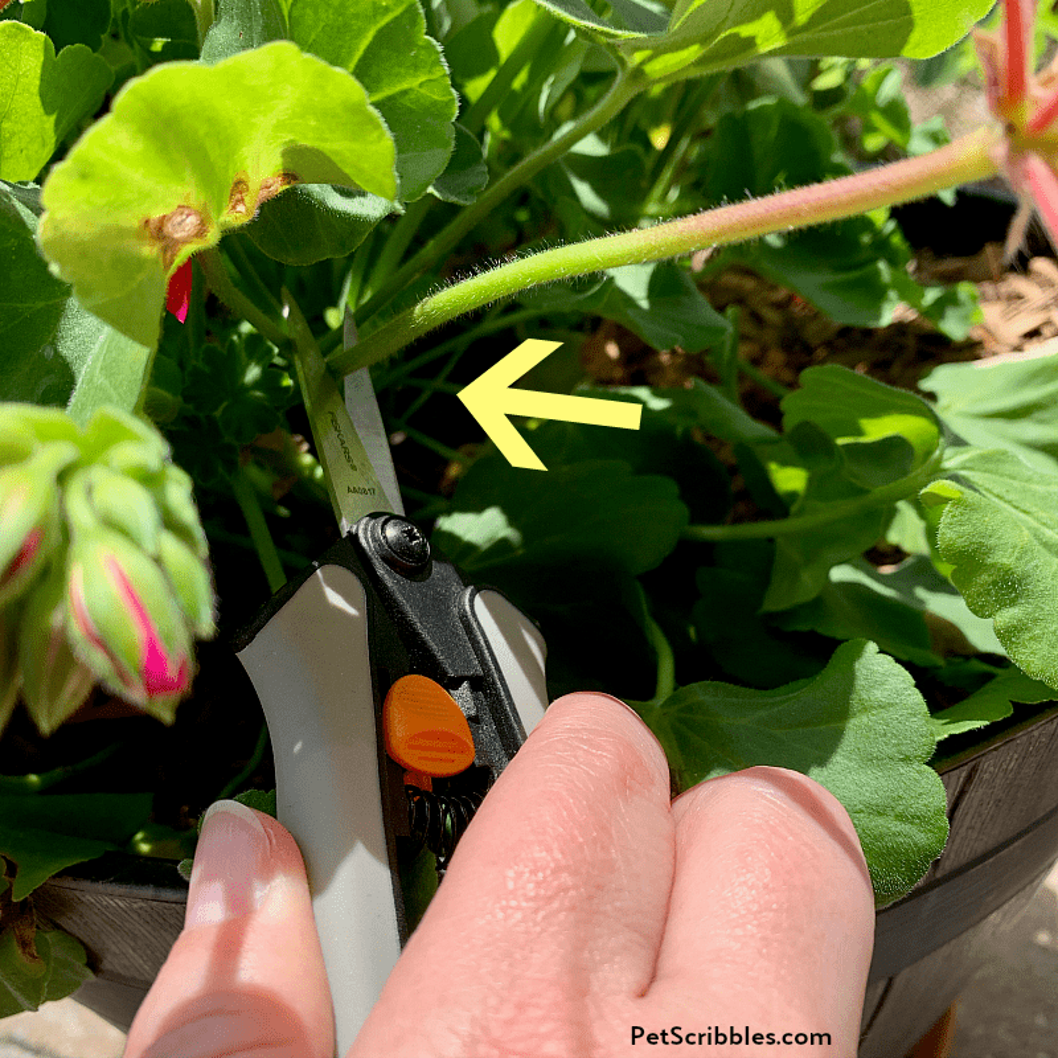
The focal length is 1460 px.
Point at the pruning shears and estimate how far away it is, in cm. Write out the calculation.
Pixel: (378, 691)
Endpoints: (347, 315), (352, 1040)
Apparent span = sqrt((352 - 347)^2 + (1040 - 315)^2) = 725 px
Real span ≈ 12.1 cm
Distance = focal length * real span / apparent span = 1460 * 12.1 / 725 = 24.4 cm
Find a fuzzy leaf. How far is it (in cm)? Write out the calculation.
Pixel: (199, 171)
Endpoints: (48, 255), (355, 81)
Apparent span = sqrt((355 - 48)^2 + (255 - 81)^2) = 353 px
Real span ≈ 5.0 cm
Distance = focal length * real span / apparent span = 1460 * 5.0 / 353 = 20.7 cm
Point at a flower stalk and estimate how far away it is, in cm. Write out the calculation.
Pixel: (688, 240)
Endpoints: (328, 361), (1000, 139)
Apparent span = sqrt((1000 - 328)^2 + (361 - 139)^2) = 708 px
Real span ≈ 11.3 cm
Distance = focal length * real span / apparent span = 1460 * 11.3 / 708 = 23.3 cm
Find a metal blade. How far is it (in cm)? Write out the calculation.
Pixel: (333, 430)
Endpoints: (283, 290), (363, 515)
Apparent span = sqrt((363 - 283)^2 + (515 - 290)^2) = 239 px
Real span ≈ 4.4 cm
Distance = focal length * real span / apparent span = 1460 * 4.4 / 239 = 26.9 cm
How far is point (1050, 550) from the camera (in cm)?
28.9
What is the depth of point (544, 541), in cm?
32.6
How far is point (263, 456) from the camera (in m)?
0.346
